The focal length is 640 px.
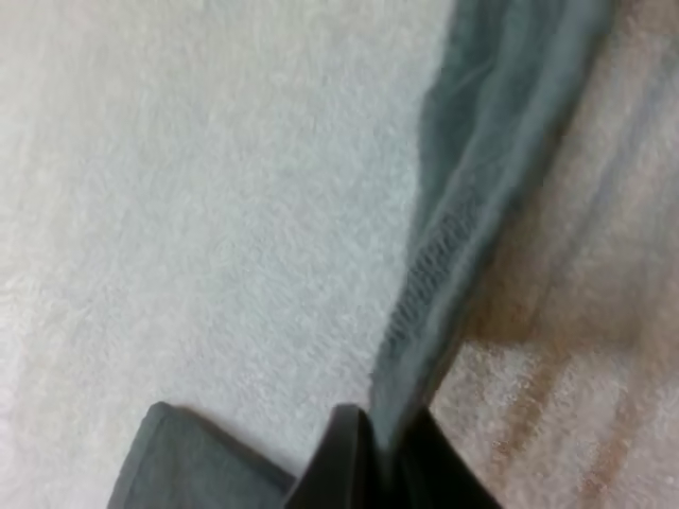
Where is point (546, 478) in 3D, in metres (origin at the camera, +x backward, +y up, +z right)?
(-0.343, -0.112, 0.102)

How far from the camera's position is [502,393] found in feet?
1.15

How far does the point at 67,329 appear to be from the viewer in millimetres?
485

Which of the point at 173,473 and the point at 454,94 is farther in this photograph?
the point at 173,473

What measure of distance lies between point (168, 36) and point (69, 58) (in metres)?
0.09

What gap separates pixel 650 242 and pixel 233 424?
273 millimetres

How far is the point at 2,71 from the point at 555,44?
450 millimetres

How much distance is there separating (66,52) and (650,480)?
0.48 m

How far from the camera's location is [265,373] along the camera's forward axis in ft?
1.36

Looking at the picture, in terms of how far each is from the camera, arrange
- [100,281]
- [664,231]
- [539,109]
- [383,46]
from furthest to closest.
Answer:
[100,281], [383,46], [664,231], [539,109]

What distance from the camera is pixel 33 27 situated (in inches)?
19.66

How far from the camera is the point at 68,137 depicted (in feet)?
1.59

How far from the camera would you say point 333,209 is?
39.2 centimetres

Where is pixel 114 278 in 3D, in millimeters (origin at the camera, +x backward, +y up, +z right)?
(-466, -9, -172)

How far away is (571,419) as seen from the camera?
0.34 meters

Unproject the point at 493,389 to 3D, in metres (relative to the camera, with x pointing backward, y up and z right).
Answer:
(-0.352, -0.067, 0.076)

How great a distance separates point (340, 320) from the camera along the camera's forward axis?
39.2cm

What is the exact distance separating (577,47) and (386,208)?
0.521 feet

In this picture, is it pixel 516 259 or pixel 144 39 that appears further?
pixel 144 39

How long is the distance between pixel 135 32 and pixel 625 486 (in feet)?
1.38

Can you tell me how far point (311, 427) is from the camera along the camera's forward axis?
400mm

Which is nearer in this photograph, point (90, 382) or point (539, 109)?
point (539, 109)

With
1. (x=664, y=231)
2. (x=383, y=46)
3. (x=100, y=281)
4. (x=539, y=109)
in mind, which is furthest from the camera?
(x=100, y=281)
